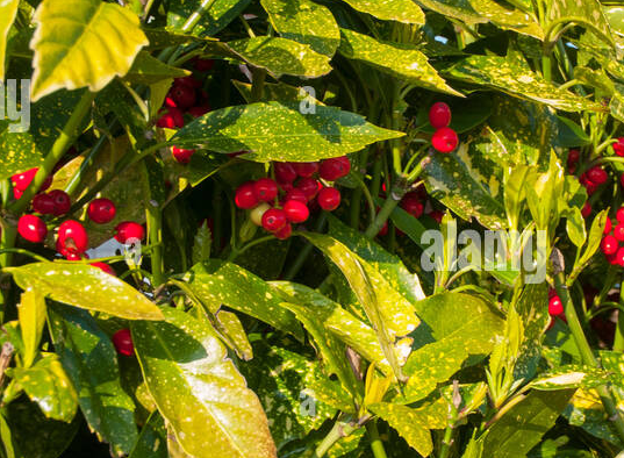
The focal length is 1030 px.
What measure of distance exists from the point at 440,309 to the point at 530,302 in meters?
0.14

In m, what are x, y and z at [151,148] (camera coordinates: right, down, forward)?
(-0.17, -0.09, 1.20)

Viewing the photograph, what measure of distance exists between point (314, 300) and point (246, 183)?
17cm

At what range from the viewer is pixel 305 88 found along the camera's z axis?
1333mm

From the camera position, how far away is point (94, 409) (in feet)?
3.71

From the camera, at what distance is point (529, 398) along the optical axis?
1322 millimetres

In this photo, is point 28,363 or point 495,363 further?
point 495,363

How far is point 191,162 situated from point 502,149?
458 millimetres

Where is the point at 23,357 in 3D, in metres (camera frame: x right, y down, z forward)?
(-0.28, 0.13, 1.07)

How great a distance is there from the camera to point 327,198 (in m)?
1.31

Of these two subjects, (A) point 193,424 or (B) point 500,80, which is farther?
(B) point 500,80

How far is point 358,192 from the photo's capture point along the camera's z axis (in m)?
1.45

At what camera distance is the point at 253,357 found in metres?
1.30

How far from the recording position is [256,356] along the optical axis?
130cm

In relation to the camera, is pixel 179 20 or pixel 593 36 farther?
pixel 593 36

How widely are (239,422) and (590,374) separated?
1.77ft

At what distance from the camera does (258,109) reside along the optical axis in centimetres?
121

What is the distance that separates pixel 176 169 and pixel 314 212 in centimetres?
25

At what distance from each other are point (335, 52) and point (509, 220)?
32 centimetres

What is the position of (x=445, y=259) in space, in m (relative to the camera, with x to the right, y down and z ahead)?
(0.18, 0.04, 1.40)

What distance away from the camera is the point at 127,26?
3.28 feet
